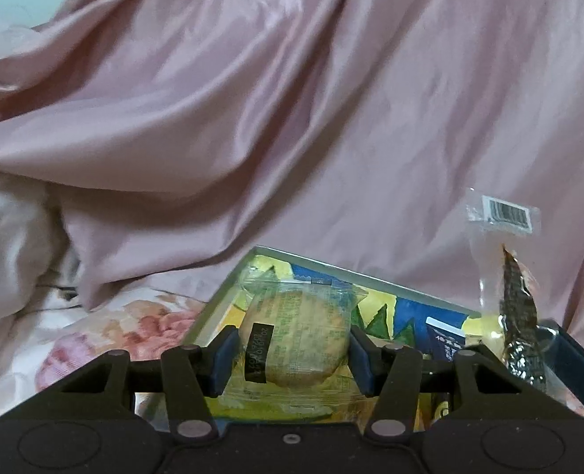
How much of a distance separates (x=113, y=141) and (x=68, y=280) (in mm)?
175

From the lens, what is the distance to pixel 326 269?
14.13 inches

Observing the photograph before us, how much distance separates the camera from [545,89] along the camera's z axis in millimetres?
287

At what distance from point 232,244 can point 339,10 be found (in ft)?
0.939

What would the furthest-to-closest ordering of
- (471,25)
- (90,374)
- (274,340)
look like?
(471,25)
(274,340)
(90,374)

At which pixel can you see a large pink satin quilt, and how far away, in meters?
(333, 104), 0.304 meters

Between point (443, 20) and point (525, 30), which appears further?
point (443, 20)

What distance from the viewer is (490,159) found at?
34.6cm

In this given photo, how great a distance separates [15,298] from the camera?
217 millimetres

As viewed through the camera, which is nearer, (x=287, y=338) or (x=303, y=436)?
(x=303, y=436)

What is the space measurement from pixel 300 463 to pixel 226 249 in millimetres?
344

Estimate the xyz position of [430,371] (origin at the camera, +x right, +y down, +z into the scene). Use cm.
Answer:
(4.1, 4.0, 8.7)

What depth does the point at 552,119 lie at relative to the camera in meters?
0.296

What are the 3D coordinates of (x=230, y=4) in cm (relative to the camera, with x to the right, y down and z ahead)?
(-6.7, -25.6, 29.3)

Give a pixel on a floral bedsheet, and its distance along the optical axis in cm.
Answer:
(111, 338), 22.5 cm

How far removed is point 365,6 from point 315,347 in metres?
0.300

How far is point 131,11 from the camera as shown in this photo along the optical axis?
27.2 centimetres

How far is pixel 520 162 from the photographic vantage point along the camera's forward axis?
13.01 inches

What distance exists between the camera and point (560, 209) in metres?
0.355

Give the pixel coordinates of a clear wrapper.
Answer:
[295, 345]
